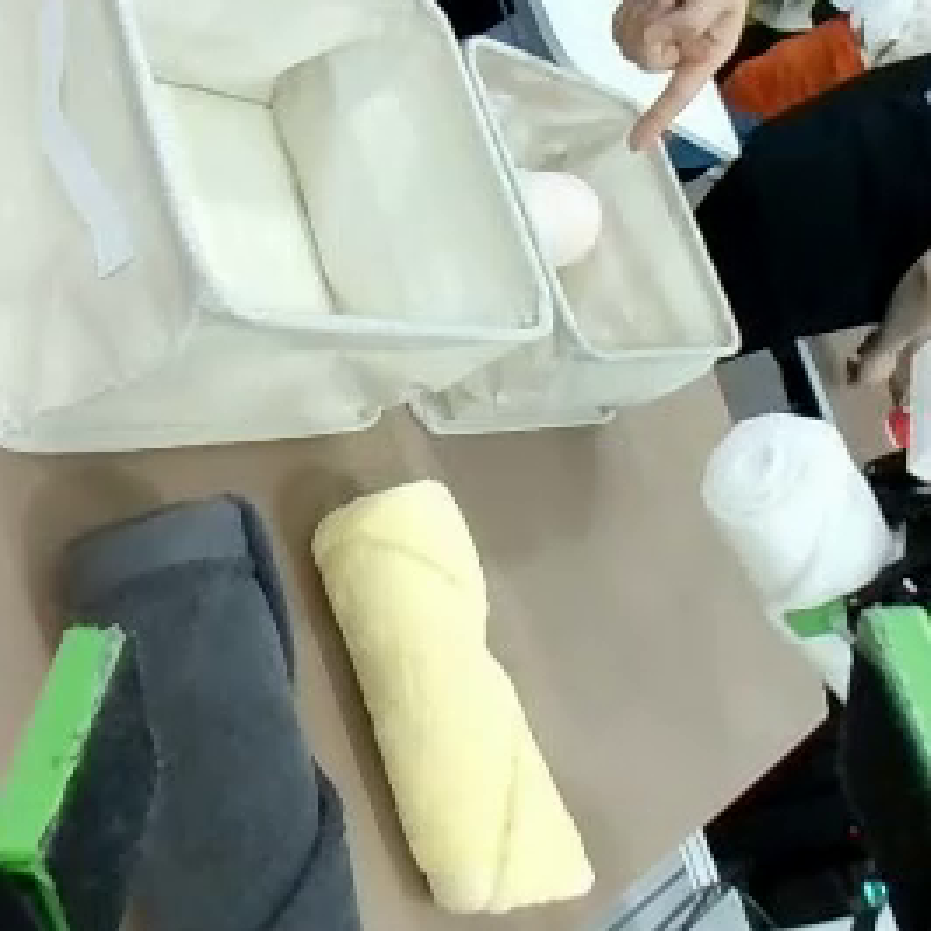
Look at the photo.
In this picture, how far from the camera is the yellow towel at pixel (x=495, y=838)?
approximately 56.3 centimetres

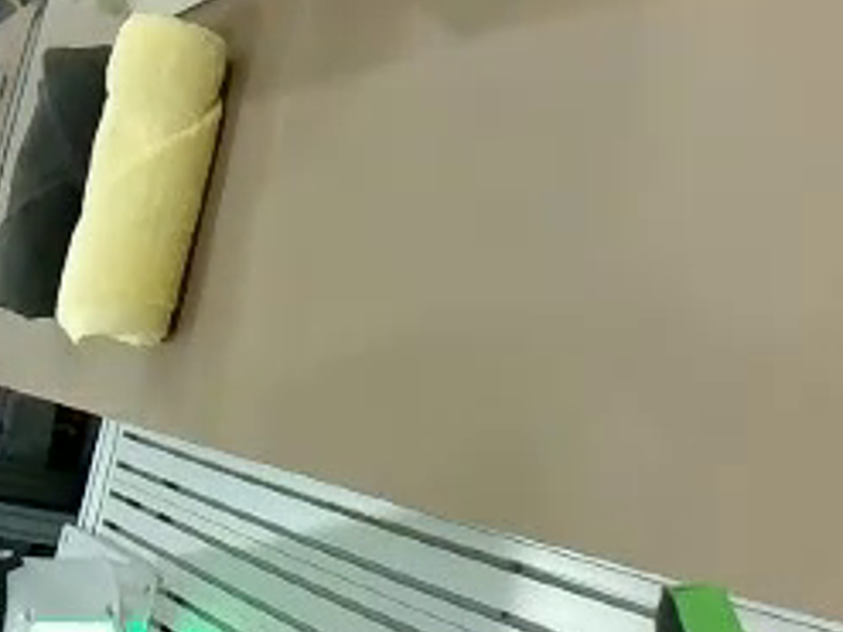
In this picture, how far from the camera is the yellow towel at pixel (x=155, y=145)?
approximately 78.7 centimetres

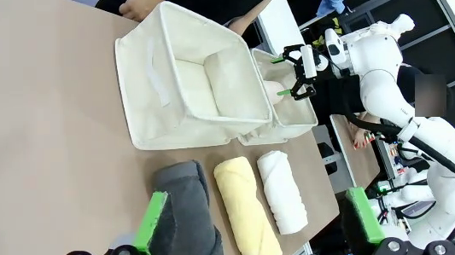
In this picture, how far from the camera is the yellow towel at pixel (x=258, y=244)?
approximately 56.3 centimetres

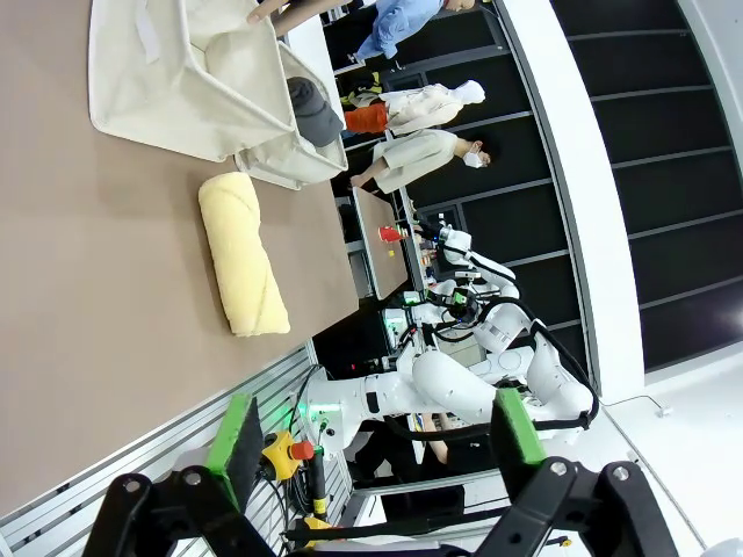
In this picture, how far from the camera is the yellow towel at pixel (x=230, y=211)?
approximately 50.6 centimetres

